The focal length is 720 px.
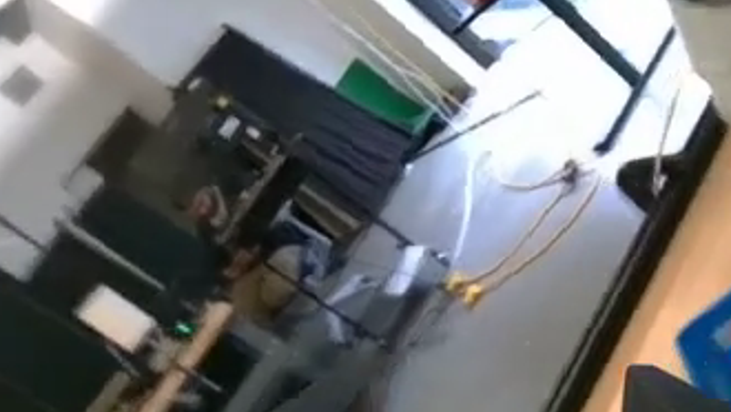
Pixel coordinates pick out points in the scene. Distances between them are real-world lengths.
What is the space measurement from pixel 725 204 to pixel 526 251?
2.358 m

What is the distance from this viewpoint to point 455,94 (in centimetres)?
487.1

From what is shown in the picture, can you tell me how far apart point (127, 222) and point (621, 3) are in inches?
108.48

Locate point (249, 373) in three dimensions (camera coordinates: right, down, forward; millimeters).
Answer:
(-478, 699, 2984)

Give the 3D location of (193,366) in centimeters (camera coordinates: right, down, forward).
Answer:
(-68.0, 64.6, 288.5)

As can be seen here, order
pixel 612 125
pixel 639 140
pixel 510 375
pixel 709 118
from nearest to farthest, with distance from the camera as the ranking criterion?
pixel 709 118 → pixel 510 375 → pixel 639 140 → pixel 612 125

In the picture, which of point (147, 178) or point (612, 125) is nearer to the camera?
point (612, 125)

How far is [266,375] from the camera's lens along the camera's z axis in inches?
115.09

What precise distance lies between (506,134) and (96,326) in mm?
2341

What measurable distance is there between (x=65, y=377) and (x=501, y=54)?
10.732 feet

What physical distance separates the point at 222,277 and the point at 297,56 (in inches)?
67.52

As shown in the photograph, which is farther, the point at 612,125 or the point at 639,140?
the point at 612,125

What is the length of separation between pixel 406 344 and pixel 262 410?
0.757 meters

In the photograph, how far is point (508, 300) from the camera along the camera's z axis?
2701 millimetres

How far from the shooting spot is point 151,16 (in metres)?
4.425

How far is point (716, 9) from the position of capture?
14.99 inches

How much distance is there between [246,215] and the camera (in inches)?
132.78

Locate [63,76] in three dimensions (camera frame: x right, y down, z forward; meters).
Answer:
(-1.629, -0.691, 4.121)

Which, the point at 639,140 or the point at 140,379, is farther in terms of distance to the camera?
the point at 140,379

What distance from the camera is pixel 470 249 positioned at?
3375 millimetres

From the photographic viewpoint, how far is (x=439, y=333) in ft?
10.005

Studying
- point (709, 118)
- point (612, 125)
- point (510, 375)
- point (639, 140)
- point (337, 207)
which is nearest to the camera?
point (709, 118)

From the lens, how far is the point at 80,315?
283.8cm
